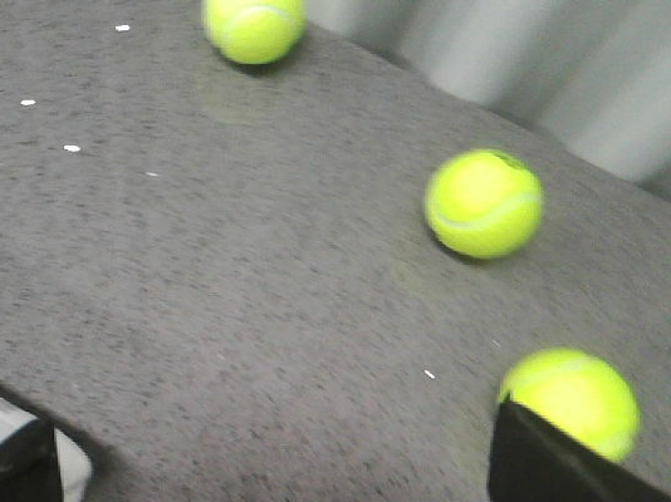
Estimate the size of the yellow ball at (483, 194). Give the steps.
Physical size: about 6.6 cm
Opposite edges: (483, 149), (483, 257)
Size in the image = 257 - 149 = 108 px
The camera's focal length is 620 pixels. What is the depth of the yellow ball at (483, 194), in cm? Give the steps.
Distance from the camera = focal length * physical size / size in the image = 620 * 6.6 / 108 = 37.9 cm
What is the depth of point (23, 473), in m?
0.096
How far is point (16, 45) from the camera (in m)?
0.427
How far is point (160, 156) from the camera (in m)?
0.408
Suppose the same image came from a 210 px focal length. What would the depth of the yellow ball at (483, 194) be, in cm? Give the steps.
Distance from the camera = focal length * physical size / size in the image = 210 * 6.6 / 108 = 12.8 cm
